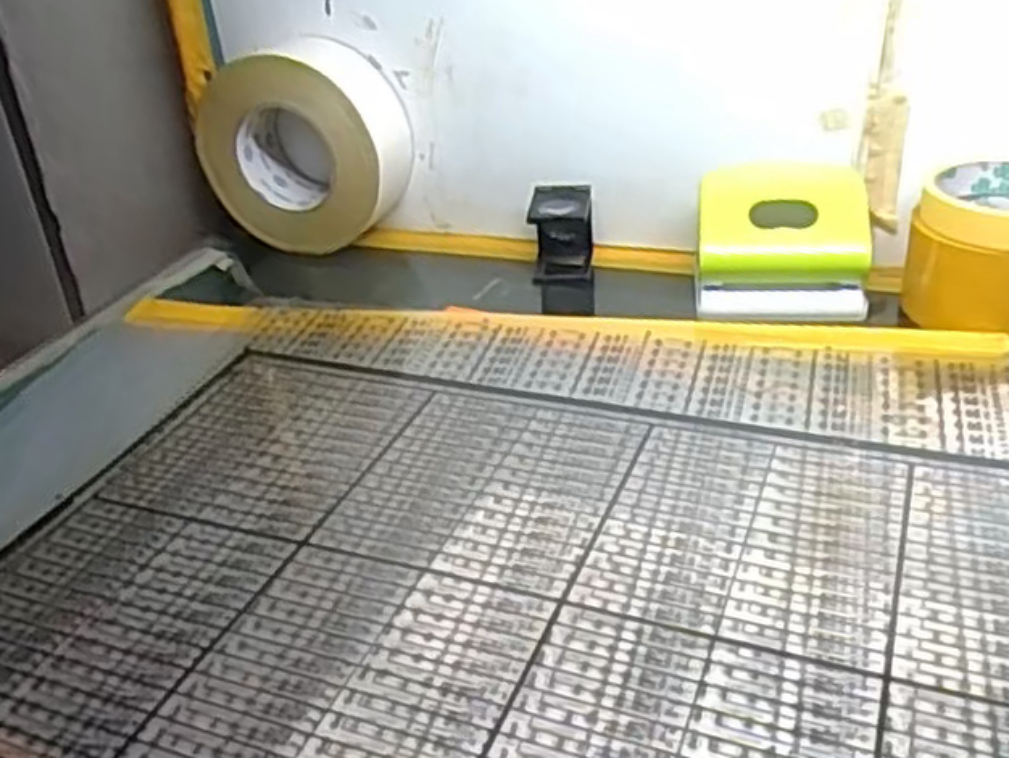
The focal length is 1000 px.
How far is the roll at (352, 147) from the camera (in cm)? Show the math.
Edges: (195, 144), (413, 144)
Real size ≈ 15.7 cm
Size in pixels = 413 - 195 = 218 px
Depth = focal length * real size / size in pixels = 1000 * 15.7 / 218 = 72.0 cm
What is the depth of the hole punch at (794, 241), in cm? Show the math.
Edges: (697, 241), (872, 241)
Real size ≈ 10.5 cm
Size in pixels = 872 - 697 = 175 px
Depth = focal length * real size / size in pixels = 1000 * 10.5 / 175 = 60.0 cm
